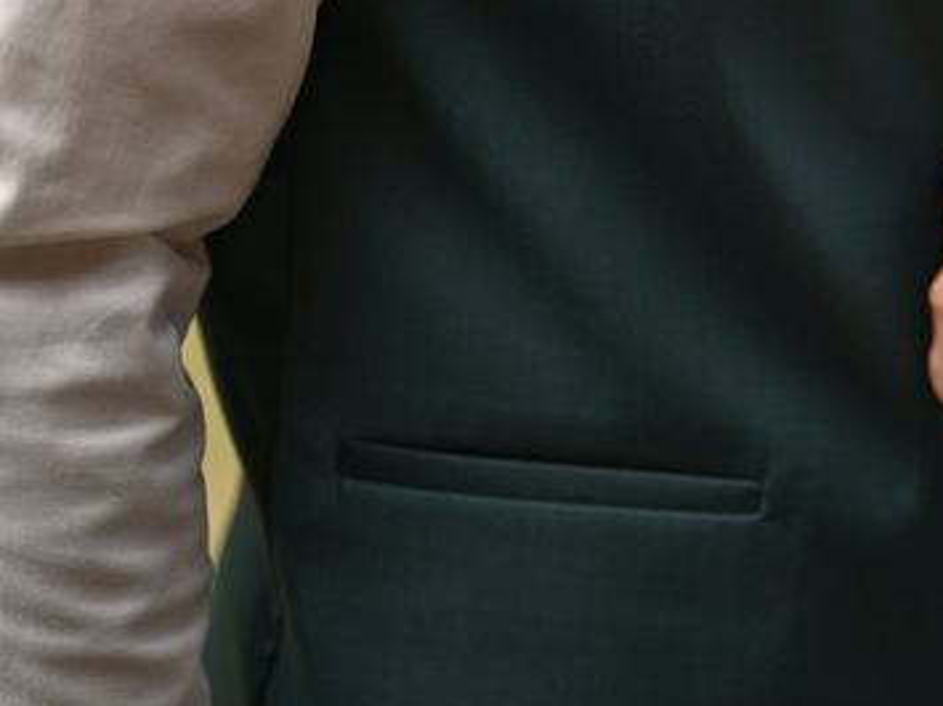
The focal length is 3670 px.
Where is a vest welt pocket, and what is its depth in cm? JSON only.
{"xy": [545, 481], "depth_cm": 95.6}
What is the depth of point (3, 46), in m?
0.834
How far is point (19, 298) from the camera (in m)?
0.855
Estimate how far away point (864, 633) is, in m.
0.997
